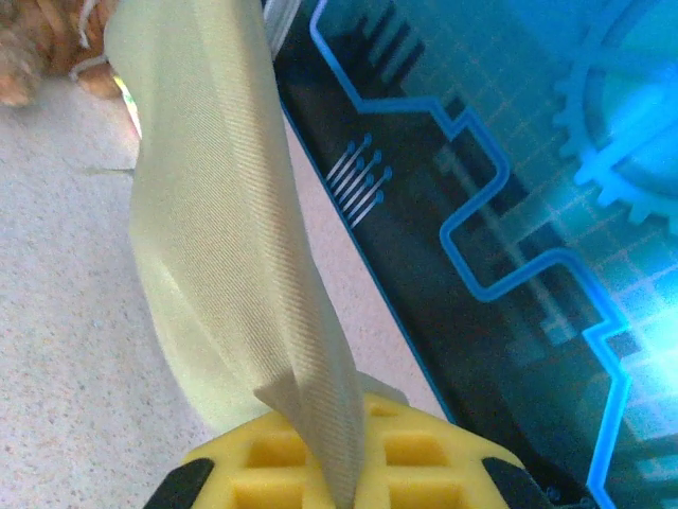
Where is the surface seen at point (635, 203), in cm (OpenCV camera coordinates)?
(31.3, -5.9, 43.6)

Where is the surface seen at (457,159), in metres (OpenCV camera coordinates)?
(0.165, -0.141, 0.587)

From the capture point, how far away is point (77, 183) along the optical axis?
54.2 centimetres

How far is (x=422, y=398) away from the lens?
2.092 ft

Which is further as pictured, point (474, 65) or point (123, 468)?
point (474, 65)

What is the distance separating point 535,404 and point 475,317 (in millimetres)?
138

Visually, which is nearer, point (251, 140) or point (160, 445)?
point (251, 140)

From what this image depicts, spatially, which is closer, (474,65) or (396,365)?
(474,65)

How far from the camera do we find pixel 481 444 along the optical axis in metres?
0.066

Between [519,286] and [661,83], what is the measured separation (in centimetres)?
26.5

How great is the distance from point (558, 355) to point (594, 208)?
188mm

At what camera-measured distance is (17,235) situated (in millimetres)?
472

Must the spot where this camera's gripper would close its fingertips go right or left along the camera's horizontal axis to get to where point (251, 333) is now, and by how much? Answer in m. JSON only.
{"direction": "left", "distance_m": 0.020}

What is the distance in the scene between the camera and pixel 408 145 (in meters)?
0.648

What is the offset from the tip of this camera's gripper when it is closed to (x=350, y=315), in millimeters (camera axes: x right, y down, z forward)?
(14, 54, 560)

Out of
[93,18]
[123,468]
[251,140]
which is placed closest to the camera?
[251,140]

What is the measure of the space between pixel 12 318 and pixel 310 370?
1.624 ft

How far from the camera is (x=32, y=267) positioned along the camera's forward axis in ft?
1.518

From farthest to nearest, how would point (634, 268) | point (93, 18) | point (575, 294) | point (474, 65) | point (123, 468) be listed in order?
point (93, 18) > point (474, 65) > point (575, 294) > point (634, 268) > point (123, 468)

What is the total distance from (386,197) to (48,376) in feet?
1.697

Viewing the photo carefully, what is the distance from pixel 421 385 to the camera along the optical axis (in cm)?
64.9

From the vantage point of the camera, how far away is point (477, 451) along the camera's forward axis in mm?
65

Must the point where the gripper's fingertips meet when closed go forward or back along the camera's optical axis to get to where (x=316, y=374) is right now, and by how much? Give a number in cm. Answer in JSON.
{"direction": "back", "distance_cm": 2.5}

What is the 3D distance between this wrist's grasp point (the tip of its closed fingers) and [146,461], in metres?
0.422

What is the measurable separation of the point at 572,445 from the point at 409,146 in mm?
470

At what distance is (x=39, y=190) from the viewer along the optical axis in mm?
513

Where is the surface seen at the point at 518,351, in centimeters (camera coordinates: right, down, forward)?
(24.2, 12.6, 56.0)
